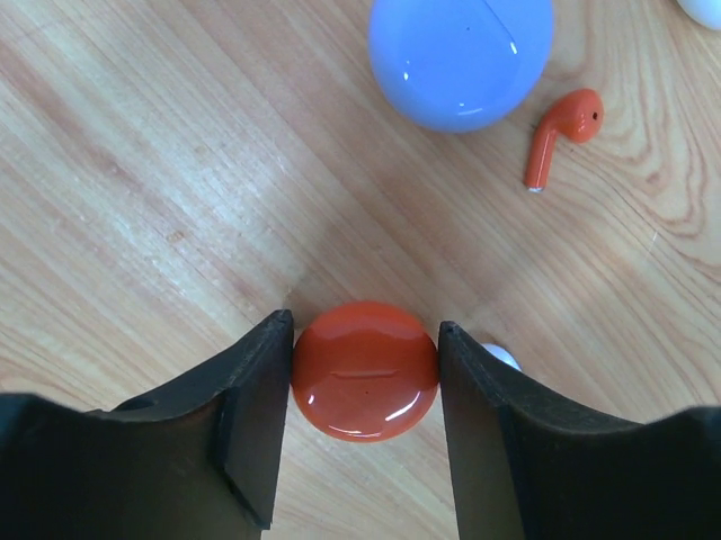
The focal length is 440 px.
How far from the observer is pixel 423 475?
0.174 meters

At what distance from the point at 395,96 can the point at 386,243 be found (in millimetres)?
47

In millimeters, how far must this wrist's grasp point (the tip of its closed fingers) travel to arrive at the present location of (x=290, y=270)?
32

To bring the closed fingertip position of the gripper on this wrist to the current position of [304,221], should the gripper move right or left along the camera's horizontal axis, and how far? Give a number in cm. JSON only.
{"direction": "left", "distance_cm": 2.0}

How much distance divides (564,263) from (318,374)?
92mm

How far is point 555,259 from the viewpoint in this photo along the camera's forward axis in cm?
15.1

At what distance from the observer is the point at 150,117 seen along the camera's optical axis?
0.434 feet

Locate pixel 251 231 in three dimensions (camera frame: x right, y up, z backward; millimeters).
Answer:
(-38, 14, -143)

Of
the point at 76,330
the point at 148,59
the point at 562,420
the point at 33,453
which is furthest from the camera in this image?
the point at 76,330

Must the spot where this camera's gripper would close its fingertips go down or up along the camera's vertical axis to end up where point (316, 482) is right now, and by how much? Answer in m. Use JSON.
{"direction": "down", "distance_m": 0.063}

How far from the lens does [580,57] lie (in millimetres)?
134

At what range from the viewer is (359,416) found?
0.137 metres

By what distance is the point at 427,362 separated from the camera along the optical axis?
13.9cm

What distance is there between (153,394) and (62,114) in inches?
3.94

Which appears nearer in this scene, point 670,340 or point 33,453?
point 33,453

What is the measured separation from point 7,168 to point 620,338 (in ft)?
0.702

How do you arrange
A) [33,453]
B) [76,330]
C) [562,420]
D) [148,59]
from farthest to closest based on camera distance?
[76,330] → [148,59] → [562,420] → [33,453]

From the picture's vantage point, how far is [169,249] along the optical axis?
5.66 inches

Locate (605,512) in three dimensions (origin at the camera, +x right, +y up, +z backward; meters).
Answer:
(0.027, -0.027, -0.049)

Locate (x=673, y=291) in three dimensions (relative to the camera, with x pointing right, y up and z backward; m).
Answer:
(0.110, -0.007, -0.157)

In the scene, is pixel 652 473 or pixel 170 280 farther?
pixel 170 280

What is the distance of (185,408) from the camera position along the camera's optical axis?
0.237ft

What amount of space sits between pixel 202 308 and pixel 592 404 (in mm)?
150

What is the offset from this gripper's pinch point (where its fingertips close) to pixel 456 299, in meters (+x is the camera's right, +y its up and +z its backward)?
(0.032, 0.009, -0.004)

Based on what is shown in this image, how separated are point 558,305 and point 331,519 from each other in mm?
123

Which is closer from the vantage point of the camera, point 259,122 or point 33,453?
point 33,453

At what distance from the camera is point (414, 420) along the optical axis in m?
0.141
